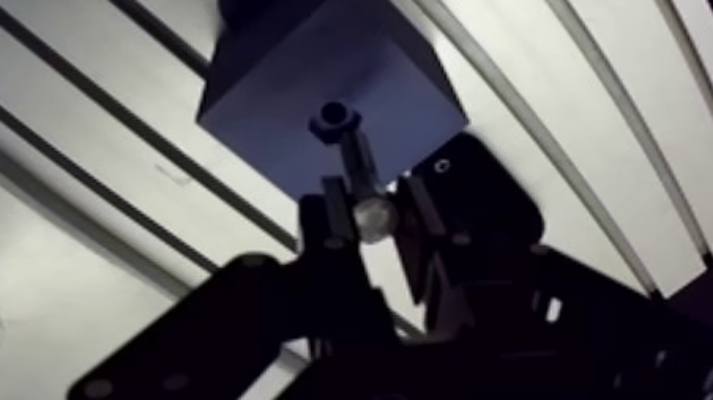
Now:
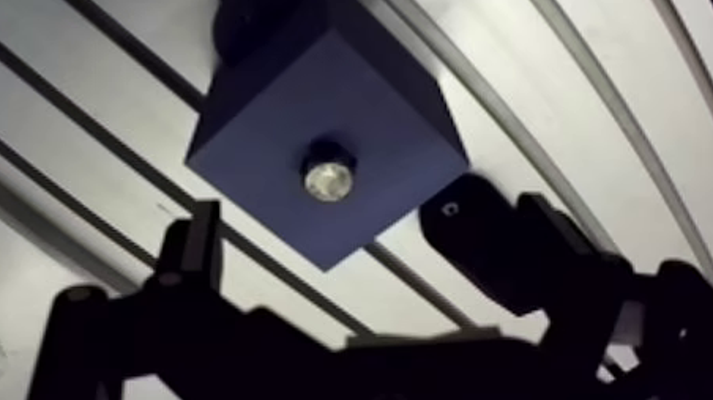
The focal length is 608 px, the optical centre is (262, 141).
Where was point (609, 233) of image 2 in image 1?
[595, 191]
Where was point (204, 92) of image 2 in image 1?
[208, 56]
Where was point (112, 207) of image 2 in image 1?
[111, 169]
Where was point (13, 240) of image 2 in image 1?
[12, 206]
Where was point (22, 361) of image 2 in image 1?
[20, 331]
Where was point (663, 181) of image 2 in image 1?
[647, 142]
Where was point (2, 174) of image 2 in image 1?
[1, 140]
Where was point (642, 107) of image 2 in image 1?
[626, 68]
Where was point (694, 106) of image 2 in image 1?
[676, 68]
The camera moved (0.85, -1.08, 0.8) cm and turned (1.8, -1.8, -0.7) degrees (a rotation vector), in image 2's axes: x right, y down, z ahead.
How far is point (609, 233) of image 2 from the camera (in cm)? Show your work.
Match in image 1: (595, 191)
Lens distortion: too large to triangulate
Estimated depth ≈ 31.0 cm
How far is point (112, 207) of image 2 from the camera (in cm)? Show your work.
Match in image 1: (111, 169)
Lens distortion: small
With the camera's turn undone = (111, 169) rotated by (-1.8, 1.8, 0.7) degrees = (130, 186)
Disparity in y = 186 − 207 = -21 px
Pixels from centre = 186 − 141 = 45 px
Depth = (focal length × move down − pixels from centre × move ahead) / disparity = (608 × (-1.08) − 45 × 0.8) / (-21) = (-656.64 − 36) / (-21) = -692.64 / (-21) = 33.0 cm
